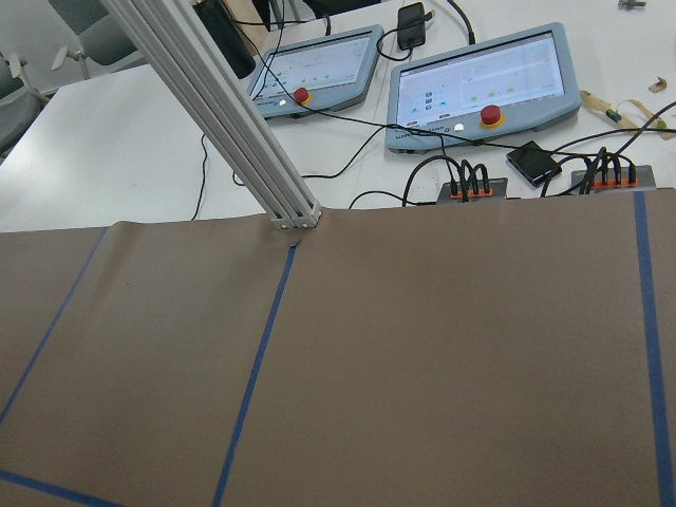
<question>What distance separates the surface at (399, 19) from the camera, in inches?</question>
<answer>40 inches</answer>
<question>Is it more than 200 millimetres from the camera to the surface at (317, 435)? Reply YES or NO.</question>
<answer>YES</answer>
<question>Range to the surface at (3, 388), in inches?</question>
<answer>28 inches</answer>
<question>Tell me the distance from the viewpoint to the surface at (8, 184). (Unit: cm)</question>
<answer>134 centimetres</answer>
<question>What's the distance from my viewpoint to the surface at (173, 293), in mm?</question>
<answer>694 millimetres</answer>
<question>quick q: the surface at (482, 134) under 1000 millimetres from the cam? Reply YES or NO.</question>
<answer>YES</answer>
